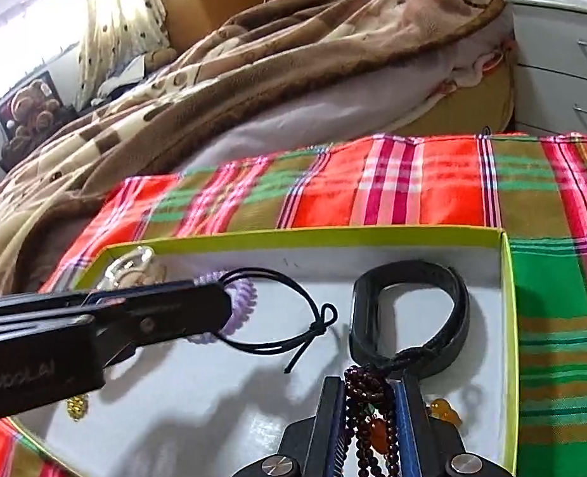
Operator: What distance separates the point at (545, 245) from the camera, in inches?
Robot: Approximately 7.3 inches
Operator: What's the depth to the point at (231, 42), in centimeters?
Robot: Approximately 120.4 centimeters
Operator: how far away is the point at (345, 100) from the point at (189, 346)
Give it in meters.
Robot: Approximately 0.467 meters
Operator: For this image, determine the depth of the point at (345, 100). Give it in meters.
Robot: Approximately 0.568 meters
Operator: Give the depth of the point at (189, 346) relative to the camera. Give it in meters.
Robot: Approximately 0.212 meters
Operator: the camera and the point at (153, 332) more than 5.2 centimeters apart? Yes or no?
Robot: Yes
